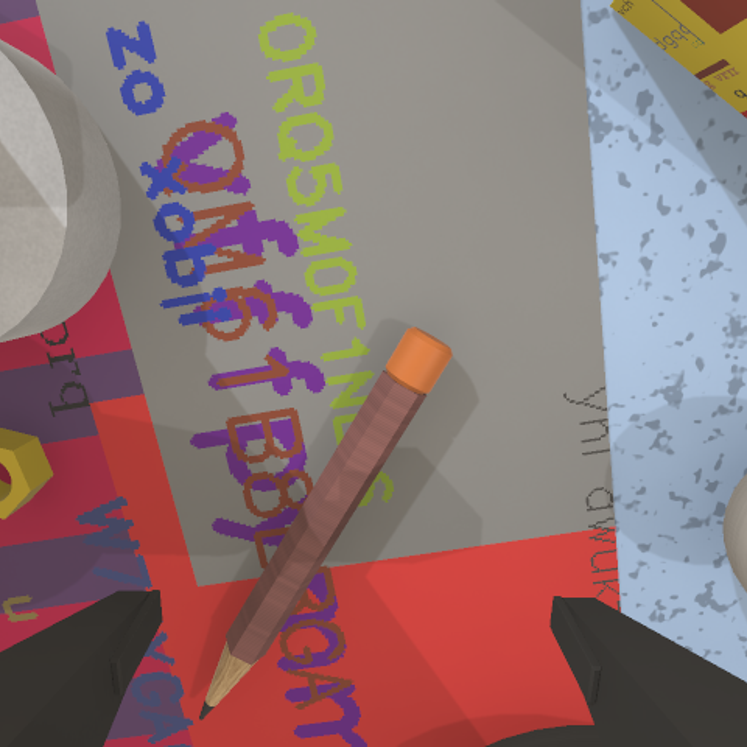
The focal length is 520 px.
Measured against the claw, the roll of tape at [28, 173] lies left.
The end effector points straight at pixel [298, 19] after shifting 1.1 cm to the left and 10.6 cm up.
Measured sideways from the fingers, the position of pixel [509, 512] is 3.4 cm to the right.
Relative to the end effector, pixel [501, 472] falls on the right.
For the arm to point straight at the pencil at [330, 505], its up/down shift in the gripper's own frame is 1.5 cm up.
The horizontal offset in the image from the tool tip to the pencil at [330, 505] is 0.5 cm to the left.
